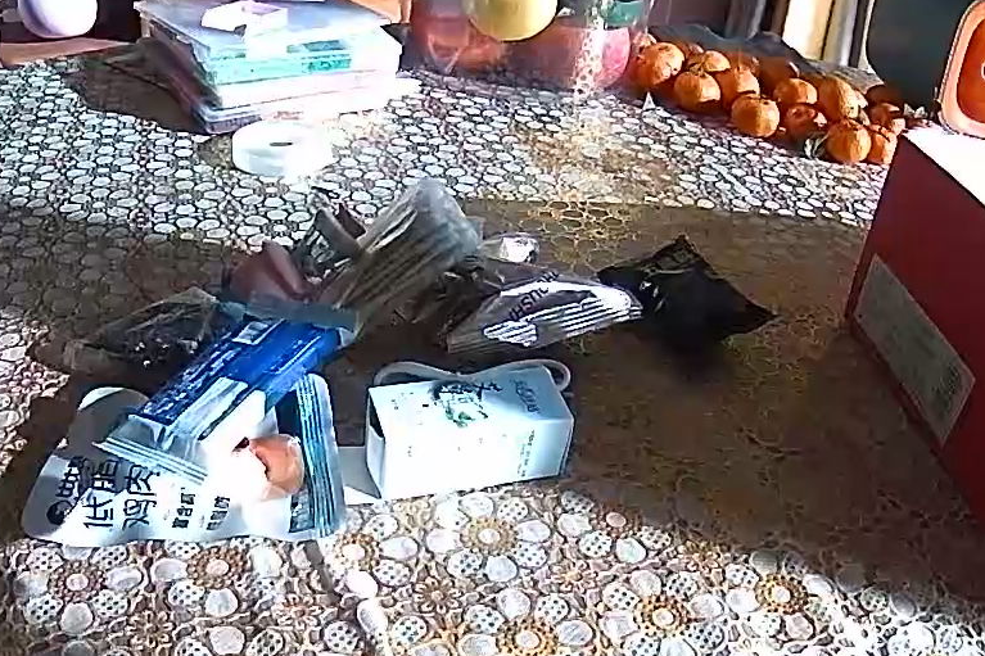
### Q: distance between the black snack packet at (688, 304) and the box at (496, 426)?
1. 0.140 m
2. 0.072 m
1

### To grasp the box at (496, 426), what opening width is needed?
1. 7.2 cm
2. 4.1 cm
2

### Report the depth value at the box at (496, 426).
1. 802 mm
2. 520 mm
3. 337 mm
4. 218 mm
3

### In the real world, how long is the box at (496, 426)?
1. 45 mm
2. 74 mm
2

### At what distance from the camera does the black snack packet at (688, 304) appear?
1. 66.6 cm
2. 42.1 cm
2

